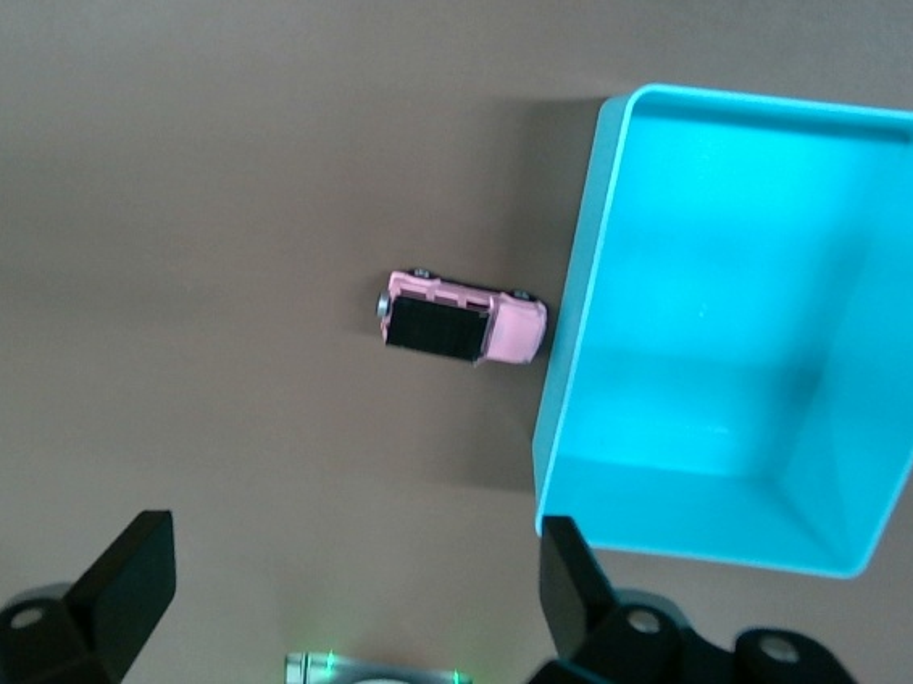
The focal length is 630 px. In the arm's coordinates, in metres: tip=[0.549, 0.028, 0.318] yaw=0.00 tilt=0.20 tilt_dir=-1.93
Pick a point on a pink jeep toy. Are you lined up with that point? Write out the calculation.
Pink jeep toy: pixel (457, 321)
Where the gripper would land: (413, 260)
Gap right in the picture ≈ 0.031 m
Gap up in the picture ≈ -0.028 m
Picture right, in the arm's axes = (cos(yaw), sin(yaw)) = (cos(0.00), sin(0.00)) = (1.000, 0.000)
Picture up, in the arm's axes = (-sin(yaw), cos(yaw)) = (0.000, 1.000)
Move = gap right × picture right + gap up × picture up = 0.031 × (1.000, 0.000) + (-0.028) × (0.000, 1.000) = (0.031, -0.028) m
New position = tip + move = (0.549, 0.028) + (0.031, -0.028) = (0.580, 0.000) m
Length of the move = √(0.031² + (-0.028)²) = 0.042 m
Lined up (within 0.02 m)? 0.042 ≥ 0.02, so no
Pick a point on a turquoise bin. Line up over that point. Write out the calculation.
Turquoise bin: pixel (723, 315)
Where the gripper would land: (413, 260)
Gap right in the picture ≈ 0.222 m
Gap up in the picture ≈ -0.040 m
Picture right, in the arm's axes = (cos(yaw), sin(yaw)) = (cos(0.00), sin(0.00)) = (1.000, 0.000)
Picture up, in the arm's axes = (-sin(yaw), cos(yaw)) = (0.000, 1.000)
Move = gap right × picture right + gap up × picture up = 0.222 × (1.000, 0.000) + (-0.040) × (0.000, 1.000) = (0.222, -0.040) m
New position = tip + move = (0.549, 0.028) + (0.222, -0.040) = (0.771, -0.012) m
Length of the move = √(0.222² + (-0.040)²) = 0.226 m
Lined up to begin with (within 0.02 m)? 0.226 ≥ 0.02, so no
